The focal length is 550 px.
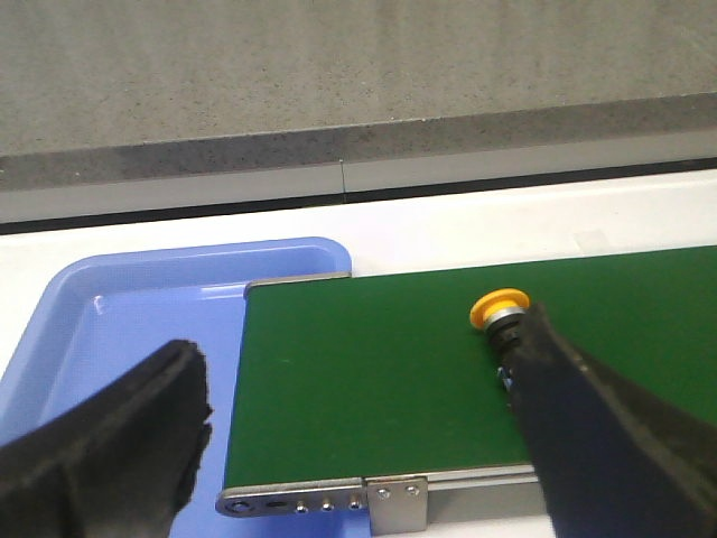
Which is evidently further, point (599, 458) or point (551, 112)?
point (551, 112)

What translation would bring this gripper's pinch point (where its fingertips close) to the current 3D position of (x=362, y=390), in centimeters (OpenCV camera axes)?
(0.2, 5.4, 21.7)

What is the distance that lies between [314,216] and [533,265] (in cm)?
24.2

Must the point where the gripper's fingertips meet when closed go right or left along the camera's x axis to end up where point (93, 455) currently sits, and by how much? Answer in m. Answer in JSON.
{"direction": "left", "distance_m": 0.033}

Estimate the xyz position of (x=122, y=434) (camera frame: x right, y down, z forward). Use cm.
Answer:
(-3.4, 2.7, 8.0)

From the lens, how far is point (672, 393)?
319mm

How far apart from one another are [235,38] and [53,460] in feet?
2.193

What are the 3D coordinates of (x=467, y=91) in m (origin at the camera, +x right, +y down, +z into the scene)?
(0.106, -0.152, 0.542)

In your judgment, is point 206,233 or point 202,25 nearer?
point 206,233

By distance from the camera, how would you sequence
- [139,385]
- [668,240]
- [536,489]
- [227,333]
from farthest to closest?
1. [668,240]
2. [227,333]
3. [536,489]
4. [139,385]

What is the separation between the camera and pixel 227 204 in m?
0.573

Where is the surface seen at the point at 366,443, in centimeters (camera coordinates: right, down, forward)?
(0.4, 10.9, 30.8)

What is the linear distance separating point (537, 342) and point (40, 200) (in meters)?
0.568

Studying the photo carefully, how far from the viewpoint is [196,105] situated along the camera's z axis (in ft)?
1.812

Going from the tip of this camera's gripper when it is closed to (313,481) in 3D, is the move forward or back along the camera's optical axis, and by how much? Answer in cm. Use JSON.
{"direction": "forward", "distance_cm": 17.9}

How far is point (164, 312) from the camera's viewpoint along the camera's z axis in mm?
475

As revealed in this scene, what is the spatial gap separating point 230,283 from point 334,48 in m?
0.305

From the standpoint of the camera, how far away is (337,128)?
51.0cm

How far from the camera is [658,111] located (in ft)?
1.698

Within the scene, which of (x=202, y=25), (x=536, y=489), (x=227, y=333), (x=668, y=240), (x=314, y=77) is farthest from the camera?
(x=202, y=25)

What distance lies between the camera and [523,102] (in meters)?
0.519

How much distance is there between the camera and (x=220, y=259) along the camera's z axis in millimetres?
482

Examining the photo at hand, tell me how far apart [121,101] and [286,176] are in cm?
18.7

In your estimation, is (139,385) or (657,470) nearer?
(657,470)

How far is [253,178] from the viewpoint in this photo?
1.802 feet

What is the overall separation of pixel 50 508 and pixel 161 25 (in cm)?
75.2

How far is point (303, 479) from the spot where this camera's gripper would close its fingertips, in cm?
20.3
